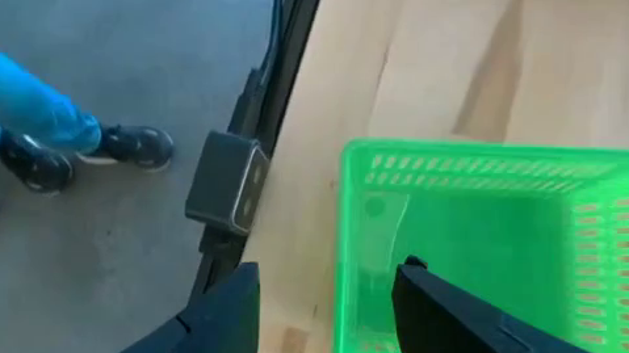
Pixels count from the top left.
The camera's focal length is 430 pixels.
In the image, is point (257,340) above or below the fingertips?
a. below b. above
a
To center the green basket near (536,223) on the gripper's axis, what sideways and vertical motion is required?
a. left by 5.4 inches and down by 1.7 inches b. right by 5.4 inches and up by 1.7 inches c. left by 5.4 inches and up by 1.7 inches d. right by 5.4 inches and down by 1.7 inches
d
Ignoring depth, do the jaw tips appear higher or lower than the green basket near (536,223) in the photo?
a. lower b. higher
a
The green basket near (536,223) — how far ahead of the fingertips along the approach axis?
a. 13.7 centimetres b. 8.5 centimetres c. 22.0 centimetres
a
